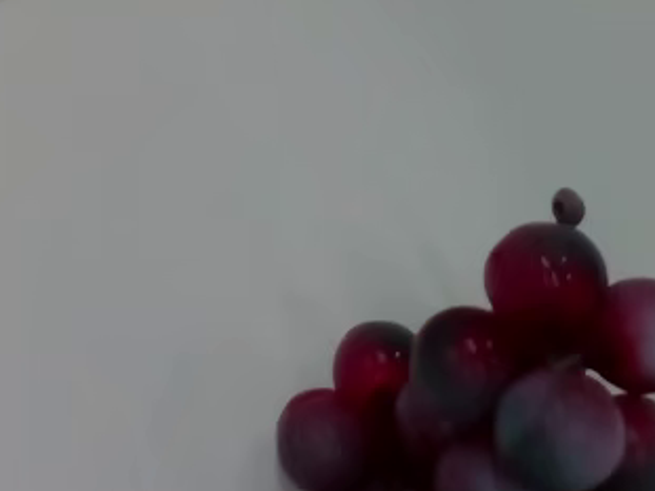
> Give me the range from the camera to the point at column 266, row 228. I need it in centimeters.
roughly 30.1 cm
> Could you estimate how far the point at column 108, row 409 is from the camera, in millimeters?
roughly 272 mm
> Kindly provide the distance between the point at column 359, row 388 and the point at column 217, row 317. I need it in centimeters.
roughly 5.3 cm
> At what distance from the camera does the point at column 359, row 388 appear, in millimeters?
roughly 245 mm
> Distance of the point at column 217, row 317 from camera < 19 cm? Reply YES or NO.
NO
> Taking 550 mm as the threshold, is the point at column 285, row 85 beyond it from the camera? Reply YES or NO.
NO
